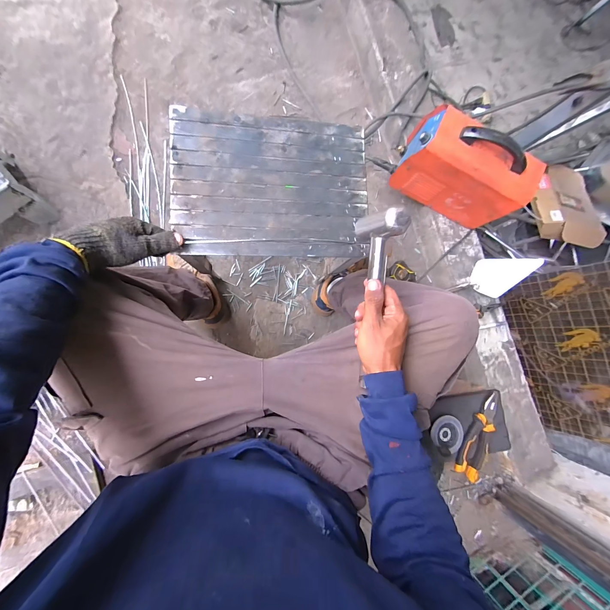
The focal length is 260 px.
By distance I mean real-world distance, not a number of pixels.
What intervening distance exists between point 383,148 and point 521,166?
1.450 ft

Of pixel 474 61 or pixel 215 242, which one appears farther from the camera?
pixel 474 61

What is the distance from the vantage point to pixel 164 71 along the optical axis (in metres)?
0.835

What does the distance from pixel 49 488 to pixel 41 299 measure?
80.6 cm

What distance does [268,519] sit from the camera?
0.261 m

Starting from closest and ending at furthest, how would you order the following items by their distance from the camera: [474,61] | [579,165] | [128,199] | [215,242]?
[215,242]
[128,199]
[579,165]
[474,61]

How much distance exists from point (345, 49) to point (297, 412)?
121.2cm

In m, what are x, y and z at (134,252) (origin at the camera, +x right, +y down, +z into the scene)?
(-0.244, -0.074, 0.372)

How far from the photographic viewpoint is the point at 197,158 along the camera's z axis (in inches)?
17.44

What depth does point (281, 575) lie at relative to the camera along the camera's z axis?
201 mm

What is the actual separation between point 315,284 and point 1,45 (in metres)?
1.155

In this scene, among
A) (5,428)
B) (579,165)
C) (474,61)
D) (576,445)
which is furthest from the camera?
(474,61)

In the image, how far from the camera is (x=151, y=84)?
82.3cm

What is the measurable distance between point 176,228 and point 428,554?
541mm

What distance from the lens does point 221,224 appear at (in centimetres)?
44.7

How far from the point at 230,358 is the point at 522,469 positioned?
3.438ft

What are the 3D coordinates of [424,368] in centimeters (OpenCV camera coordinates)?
(18.1, 9.6, 39.6)

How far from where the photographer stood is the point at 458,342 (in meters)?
0.387

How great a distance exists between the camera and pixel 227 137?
1.488 feet

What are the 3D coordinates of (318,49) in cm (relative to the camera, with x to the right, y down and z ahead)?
(4.9, -89.9, 91.7)

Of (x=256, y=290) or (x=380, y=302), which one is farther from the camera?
(x=256, y=290)

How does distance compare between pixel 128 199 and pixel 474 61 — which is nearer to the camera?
pixel 128 199

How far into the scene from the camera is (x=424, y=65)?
86.1 centimetres
